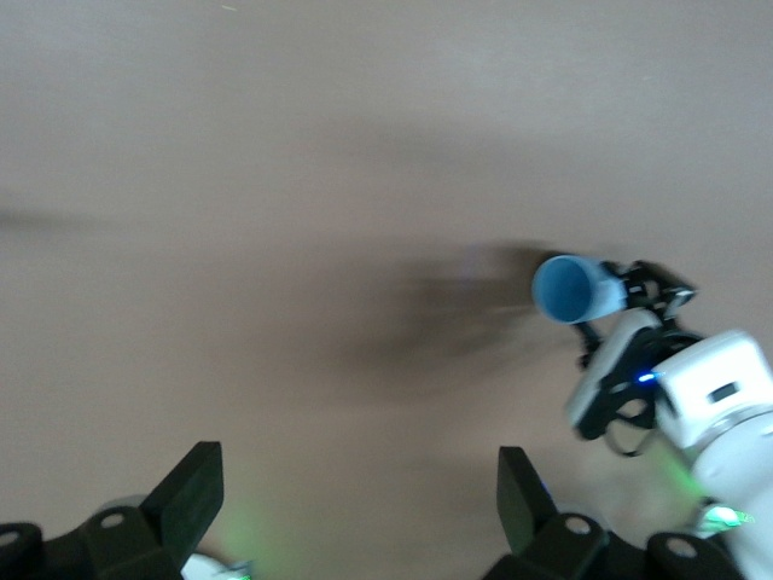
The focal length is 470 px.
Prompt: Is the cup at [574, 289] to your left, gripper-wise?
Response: no

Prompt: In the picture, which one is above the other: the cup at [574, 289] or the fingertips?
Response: the cup at [574, 289]

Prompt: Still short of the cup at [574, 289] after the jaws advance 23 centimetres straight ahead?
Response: yes

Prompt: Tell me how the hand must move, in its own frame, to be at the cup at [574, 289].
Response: 20.6 centimetres right, 3.9 centimetres up, 33.8 centimetres forward

